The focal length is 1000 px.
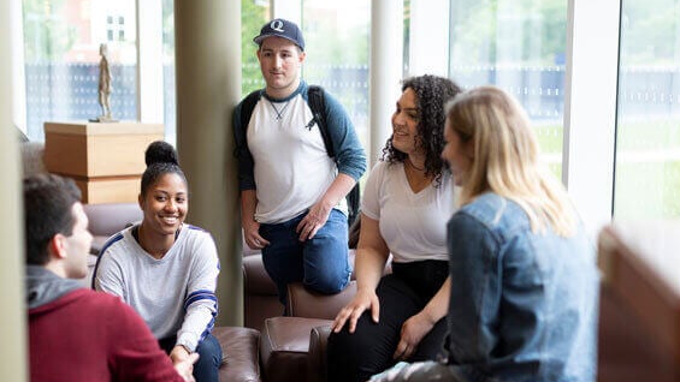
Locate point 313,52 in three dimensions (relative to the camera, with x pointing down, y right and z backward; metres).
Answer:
(-1.04, -0.20, -7.51)

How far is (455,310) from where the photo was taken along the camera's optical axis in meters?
2.35

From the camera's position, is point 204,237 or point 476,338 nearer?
point 476,338

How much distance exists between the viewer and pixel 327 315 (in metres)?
4.21

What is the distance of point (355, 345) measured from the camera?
131 inches

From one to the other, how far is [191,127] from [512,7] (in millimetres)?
2209

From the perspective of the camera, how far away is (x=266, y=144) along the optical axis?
14.2ft

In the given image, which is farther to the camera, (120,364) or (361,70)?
(361,70)

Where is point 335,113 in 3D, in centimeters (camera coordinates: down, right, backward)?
(-33, -2, -433)

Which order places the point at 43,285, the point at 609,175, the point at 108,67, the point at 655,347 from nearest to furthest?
the point at 655,347, the point at 43,285, the point at 609,175, the point at 108,67

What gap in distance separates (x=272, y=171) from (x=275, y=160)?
48mm

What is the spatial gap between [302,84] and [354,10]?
2.94m

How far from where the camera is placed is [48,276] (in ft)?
7.44

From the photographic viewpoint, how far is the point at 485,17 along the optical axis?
5953 millimetres

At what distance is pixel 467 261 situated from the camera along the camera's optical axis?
2.30m

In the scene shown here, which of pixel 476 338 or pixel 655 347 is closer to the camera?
pixel 655 347

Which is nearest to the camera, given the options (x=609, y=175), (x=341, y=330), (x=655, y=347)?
(x=655, y=347)

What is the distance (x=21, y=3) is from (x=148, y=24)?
1.76 meters

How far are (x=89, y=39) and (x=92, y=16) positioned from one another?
0.22m

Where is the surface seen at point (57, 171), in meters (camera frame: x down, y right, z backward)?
(-0.15, -2.19, -7.79)

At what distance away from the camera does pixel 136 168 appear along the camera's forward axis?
7.57 meters

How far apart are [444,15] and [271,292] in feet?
7.47

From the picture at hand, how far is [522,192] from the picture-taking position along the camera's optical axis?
7.92ft
